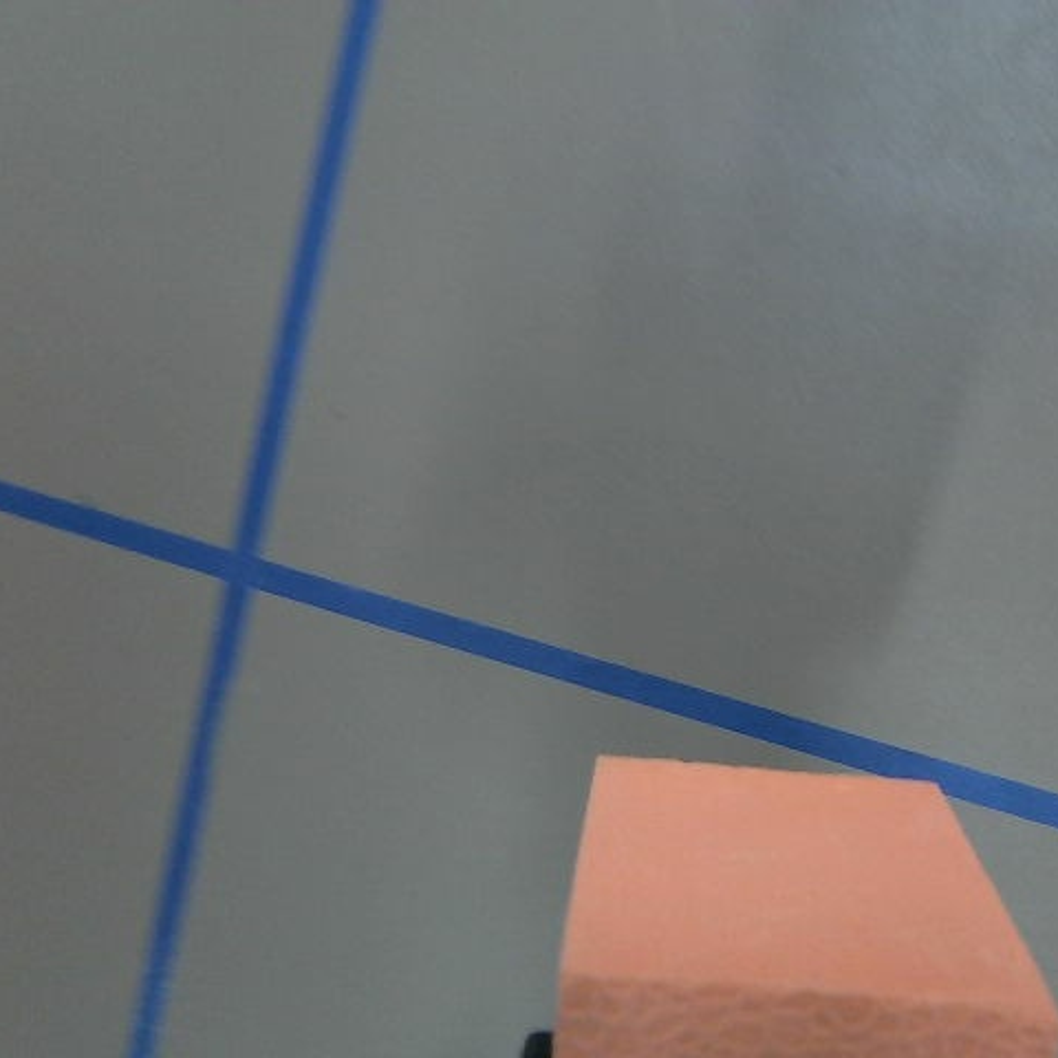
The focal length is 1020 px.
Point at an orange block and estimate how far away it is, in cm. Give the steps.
Position in the image: (763, 913)
Endpoints: (571, 908), (1003, 908)
Span in the image = 1003 − 571 = 432 px
Physical span ≈ 5.4 cm
Distance from the camera = focal length × physical span / span in the image = 1020 × 5.4 / 432 = 12.8 cm
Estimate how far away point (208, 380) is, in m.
0.33
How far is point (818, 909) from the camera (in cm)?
12.8
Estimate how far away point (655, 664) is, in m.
0.32
